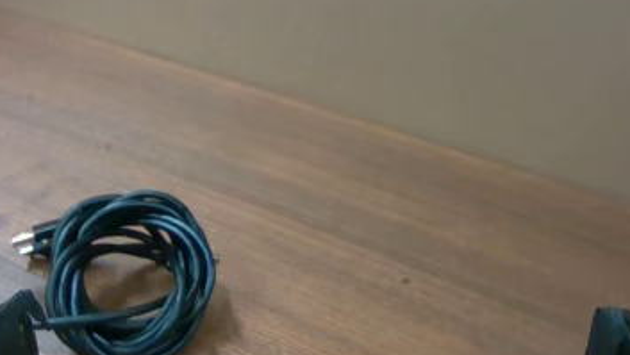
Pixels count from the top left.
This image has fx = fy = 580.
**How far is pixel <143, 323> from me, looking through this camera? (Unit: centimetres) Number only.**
33.0

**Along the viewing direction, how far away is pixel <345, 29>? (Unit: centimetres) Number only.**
63.8

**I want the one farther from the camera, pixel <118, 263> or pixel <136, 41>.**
pixel <136, 41>

